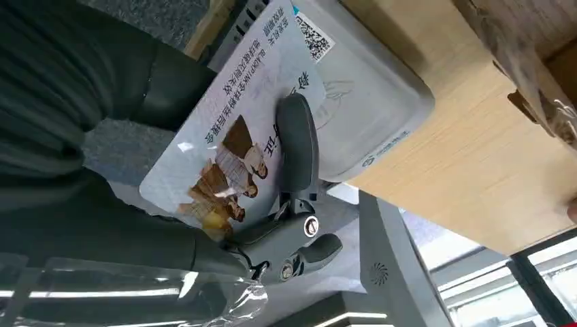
sensor-to-point at <380, 268> distance	1.27 m
depth to the point at <456, 292>	3.10 m
estimated depth of the point at <395, 294>	1.17 m
3D dist the point at <378, 295> to the point at <395, 294>	0.08 m
line length the point at <380, 268> to the point at <456, 292>	2.46 m
the point at <381, 300> camera range	1.21 m
the point at <378, 295> distance from viewpoint	1.22 m
